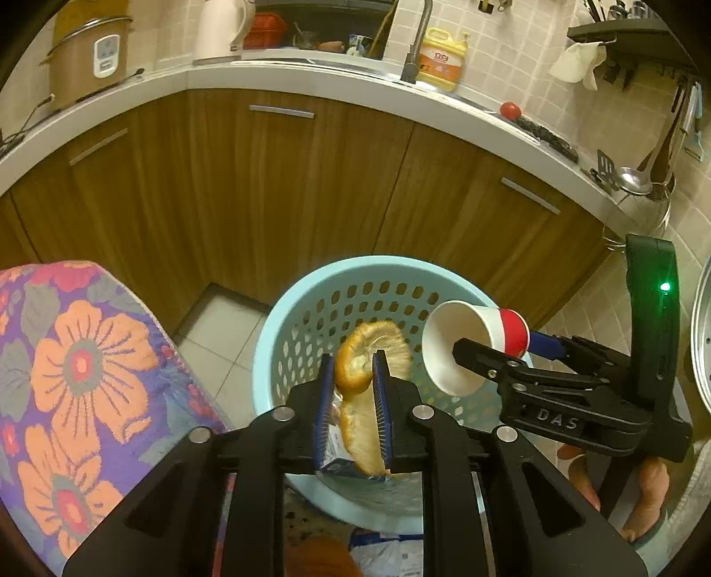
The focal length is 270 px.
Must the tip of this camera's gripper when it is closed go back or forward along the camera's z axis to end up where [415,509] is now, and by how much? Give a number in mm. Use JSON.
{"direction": "forward", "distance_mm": 30}

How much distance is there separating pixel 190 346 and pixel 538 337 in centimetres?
97.2

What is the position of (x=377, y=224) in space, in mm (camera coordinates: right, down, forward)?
(46, -145, 561)

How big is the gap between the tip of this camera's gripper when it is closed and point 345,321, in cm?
20.3

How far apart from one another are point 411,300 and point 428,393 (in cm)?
15.6

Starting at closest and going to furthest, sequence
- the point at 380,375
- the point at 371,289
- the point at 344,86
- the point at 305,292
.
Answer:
the point at 380,375 → the point at 305,292 → the point at 371,289 → the point at 344,86

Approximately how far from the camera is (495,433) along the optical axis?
6.4cm

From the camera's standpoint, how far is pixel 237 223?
0.661m

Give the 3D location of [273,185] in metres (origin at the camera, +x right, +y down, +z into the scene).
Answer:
(-0.181, -0.239, 0.553)

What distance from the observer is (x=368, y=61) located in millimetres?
705

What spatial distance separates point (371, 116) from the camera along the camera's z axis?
39.9 cm

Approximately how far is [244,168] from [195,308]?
61.5cm

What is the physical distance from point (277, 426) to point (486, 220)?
52.7 centimetres

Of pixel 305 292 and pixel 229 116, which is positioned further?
pixel 229 116

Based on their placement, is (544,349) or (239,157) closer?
(544,349)

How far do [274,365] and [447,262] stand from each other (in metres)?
0.477

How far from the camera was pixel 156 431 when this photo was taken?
9.8 cm

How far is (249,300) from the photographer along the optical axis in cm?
99.0

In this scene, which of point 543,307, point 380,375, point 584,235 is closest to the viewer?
point 380,375

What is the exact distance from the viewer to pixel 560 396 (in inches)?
3.68

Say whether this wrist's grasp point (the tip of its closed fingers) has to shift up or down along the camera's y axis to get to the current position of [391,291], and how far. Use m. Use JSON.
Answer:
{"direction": "up", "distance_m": 0.037}

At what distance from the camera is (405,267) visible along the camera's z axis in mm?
297

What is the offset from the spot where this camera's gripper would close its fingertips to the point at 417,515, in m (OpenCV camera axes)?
(0.043, 0.119, 0.009)

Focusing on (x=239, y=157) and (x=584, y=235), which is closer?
(x=584, y=235)

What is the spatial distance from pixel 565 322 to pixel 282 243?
75.0cm

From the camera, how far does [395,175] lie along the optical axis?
1.545 feet

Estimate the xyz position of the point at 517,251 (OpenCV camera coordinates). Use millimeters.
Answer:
(343, -90, 502)
